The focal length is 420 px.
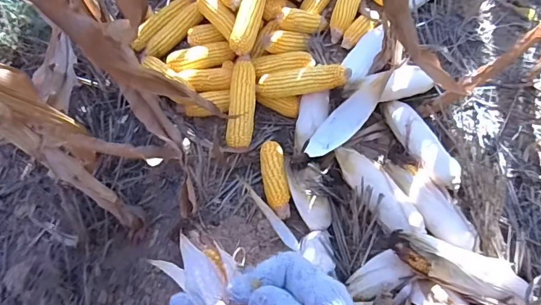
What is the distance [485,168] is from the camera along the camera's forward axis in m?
0.72

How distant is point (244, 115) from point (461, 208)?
46.3 cm

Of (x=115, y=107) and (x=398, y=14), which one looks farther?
(x=115, y=107)

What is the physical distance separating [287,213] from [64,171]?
1.343 ft

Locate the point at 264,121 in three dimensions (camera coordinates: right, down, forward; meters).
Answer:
(-0.013, -0.074, 0.984)

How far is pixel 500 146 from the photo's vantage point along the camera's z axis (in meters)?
0.79

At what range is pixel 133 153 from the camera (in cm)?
72.4

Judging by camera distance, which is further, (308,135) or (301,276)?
(308,135)

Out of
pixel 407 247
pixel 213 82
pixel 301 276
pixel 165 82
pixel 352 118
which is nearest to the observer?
pixel 301 276

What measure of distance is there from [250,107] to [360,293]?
42.2cm

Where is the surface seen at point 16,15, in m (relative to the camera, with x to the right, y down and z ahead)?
(-0.596, -0.325, 0.982)

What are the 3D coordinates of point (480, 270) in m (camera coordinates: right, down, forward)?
(0.337, 0.186, 0.678)

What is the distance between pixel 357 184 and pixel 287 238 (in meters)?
0.18

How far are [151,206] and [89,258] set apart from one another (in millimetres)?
143

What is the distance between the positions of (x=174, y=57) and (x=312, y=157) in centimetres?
41.0

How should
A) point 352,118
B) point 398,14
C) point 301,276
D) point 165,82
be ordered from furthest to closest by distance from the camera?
point 352,118 → point 165,82 → point 398,14 → point 301,276

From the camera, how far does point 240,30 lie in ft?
2.94

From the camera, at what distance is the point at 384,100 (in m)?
0.86

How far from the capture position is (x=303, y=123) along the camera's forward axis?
0.89 metres

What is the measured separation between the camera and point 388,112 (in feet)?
2.86

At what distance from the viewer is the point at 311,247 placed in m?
0.79

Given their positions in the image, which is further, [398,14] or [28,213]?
[28,213]

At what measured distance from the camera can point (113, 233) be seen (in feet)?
2.84
